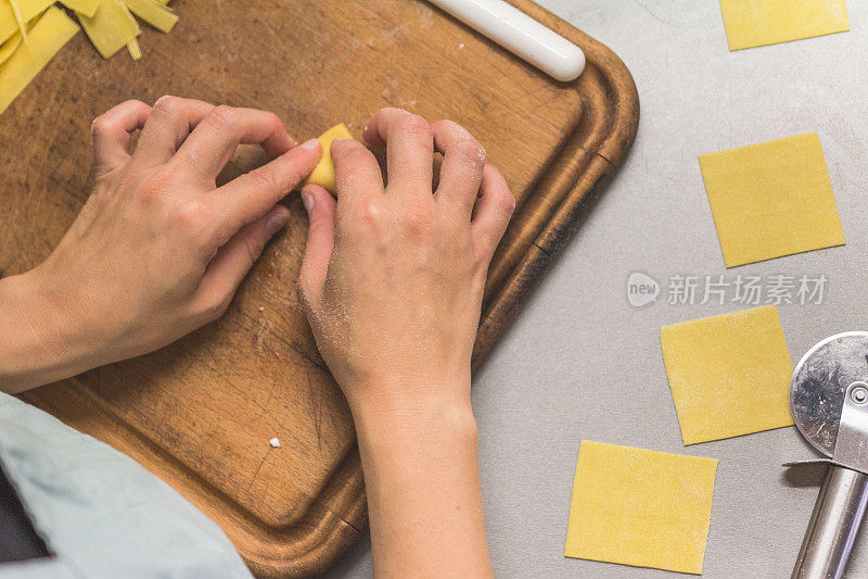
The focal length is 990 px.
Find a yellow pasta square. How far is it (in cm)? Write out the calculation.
Position in the image: (640, 507)
Edges: (573, 499), (710, 516)
Span in the image = √((710 − 573)² + (516 − 499)²) = 138 px
Real span ≈ 6.3 cm
Depth = focal length × real span / span in the image = 990 × 6.3 / 138 = 45.2 cm
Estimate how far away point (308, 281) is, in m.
0.42
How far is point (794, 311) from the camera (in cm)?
46.1
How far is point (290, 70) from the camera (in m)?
0.45
